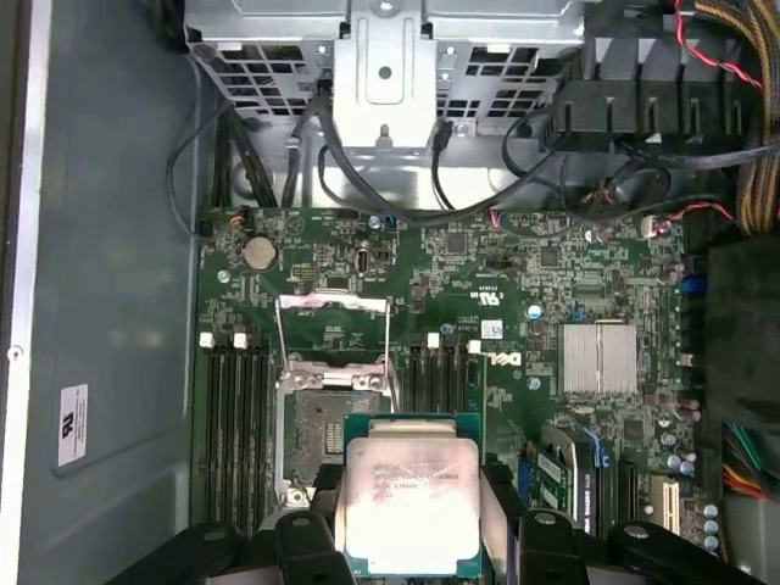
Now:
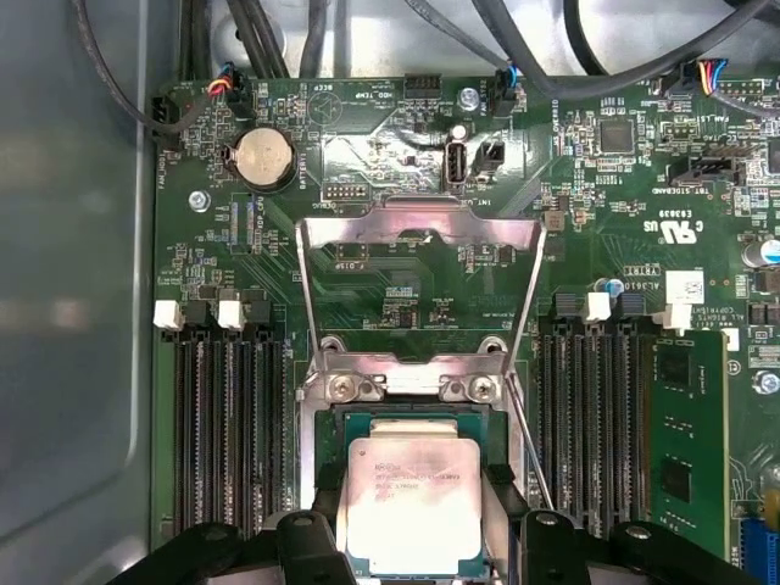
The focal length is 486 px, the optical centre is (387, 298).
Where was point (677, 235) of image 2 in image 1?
[488, 300]
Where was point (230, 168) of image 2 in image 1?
[241, 258]
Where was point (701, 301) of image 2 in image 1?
[500, 337]
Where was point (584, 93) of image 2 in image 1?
[434, 223]
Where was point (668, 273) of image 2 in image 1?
[482, 321]
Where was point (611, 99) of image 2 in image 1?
[454, 223]
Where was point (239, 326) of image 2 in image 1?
[244, 346]
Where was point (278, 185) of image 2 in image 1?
[267, 268]
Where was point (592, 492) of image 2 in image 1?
hidden
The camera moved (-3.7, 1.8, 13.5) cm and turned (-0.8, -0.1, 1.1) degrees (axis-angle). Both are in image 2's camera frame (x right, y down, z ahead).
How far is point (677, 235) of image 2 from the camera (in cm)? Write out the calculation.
In image 1: (488, 300)
Lens distortion: small
Without the rotation = (488, 300) rotated by (0.8, 0.1, -1.1) degrees = (489, 291)
Disparity in x = 489 - 677 = -188 px
Pixels from centre = 489 - 387 = 102 px
Depth = (focal length * move right - pixels from centre * move ahead) / disparity = (486 * (-3.7) - 102 * 13.5) / (-188) = (-1798.2 - 1377) / (-188) = -3175.2 / (-188) = 16.9 cm
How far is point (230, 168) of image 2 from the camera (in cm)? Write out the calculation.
In image 1: (241, 258)
Lens distortion: small
Without the rotation = (241, 258) rotated by (0.8, 0.1, -1.1) degrees = (241, 254)
Disparity in y = 254 - 168 = 86 px
Pixels from centre = 254 - 298 = -44 px
Depth = (focal length * move down - pixels from centre * move ahead) / disparity = (486 * 1.8 - (-44) * 13.5) / 86 = (874.8 - (-594)) / 86 = 1468.8 / 86 = 17.1 cm
